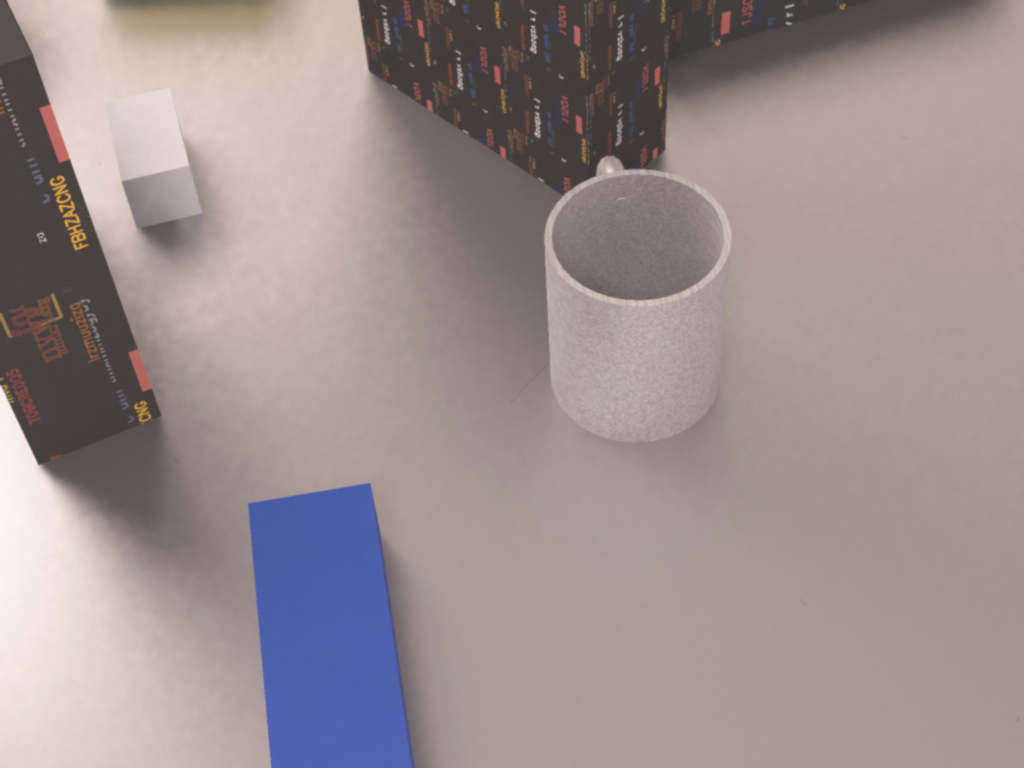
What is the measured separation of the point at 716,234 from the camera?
0.69m

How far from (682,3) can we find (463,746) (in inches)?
16.29

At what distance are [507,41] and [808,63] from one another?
18.9 cm

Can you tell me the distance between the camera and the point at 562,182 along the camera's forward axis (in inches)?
32.11

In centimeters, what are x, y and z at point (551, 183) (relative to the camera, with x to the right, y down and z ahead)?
(2.0, -10.0, 82.4)

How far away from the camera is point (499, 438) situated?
28.86 inches

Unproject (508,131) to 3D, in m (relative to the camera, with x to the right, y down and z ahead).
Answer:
(-0.002, -0.126, 0.823)

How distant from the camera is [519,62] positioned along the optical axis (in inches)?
30.62

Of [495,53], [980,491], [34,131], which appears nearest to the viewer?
[34,131]

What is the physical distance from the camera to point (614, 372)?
2.269ft

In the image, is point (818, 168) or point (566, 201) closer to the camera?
point (566, 201)

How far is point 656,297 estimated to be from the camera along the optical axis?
761mm

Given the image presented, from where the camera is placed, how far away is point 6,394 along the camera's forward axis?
0.69 meters

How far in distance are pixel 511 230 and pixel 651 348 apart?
158 millimetres

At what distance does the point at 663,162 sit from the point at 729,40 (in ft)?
0.32

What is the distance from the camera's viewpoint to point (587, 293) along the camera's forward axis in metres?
0.66

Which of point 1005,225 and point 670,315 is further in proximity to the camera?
point 1005,225

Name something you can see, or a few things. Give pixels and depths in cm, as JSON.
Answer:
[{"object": "block", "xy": [152, 158], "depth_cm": 80.6}]
